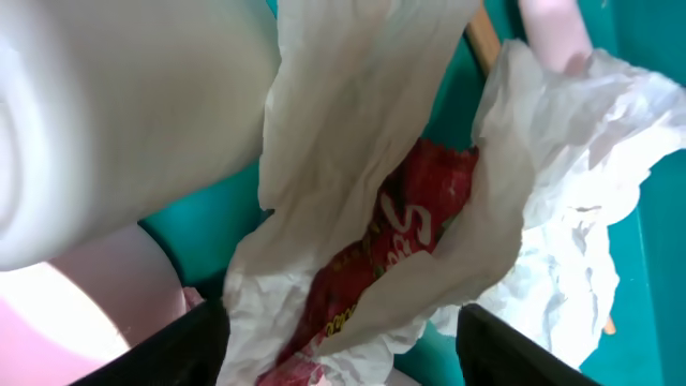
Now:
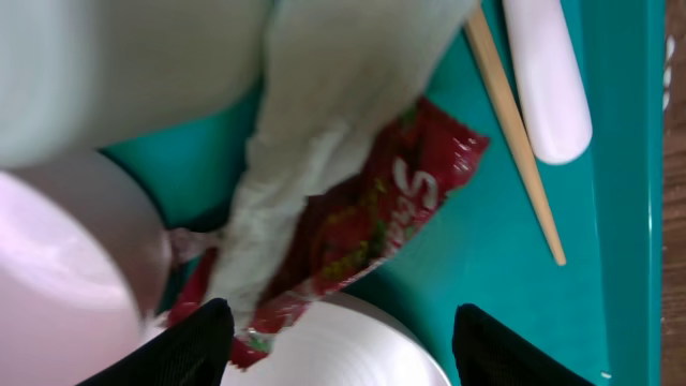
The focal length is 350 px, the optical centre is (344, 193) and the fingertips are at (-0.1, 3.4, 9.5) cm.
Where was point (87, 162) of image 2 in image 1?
[117, 239]
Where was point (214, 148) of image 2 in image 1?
[230, 208]
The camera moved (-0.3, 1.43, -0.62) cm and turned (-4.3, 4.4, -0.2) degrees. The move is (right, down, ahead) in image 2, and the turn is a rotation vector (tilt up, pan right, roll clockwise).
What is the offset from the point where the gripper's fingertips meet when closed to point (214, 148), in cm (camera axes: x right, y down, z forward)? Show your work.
Same point in image 1: (230, 208)
Lens distortion: small
Corrected for the turn = (230, 208) rotated by (4.3, -4.4, 0.2) degrees = (199, 181)
Shift in y = 181 - 148 = 33 px
Pixels from centre = 181 - 193 = -12 px
Depth = (focal length * move down - pixels from centre * move ahead) / shift = (350 * 1.43 - (-12) * (-0.62)) / 33 = (500.5 - 7.44) / 33 = 493.06 / 33 = 14.9 cm
Right of the camera = (x - centre x) * depth / focal length = (214 - 344) * 14.9 / 350 = -5.5 cm
Down from the camera = (y - centre y) * depth / focal length = (148 - 193) * 14.9 / 350 = -1.9 cm
From the fingertips = (right, down, depth) - fingertips = (-5.5, -1.9, 14.9) - (-0.1, 3.4, 9.5) = (-5.4, -5.3, 5.4) cm
Between the fingers? no
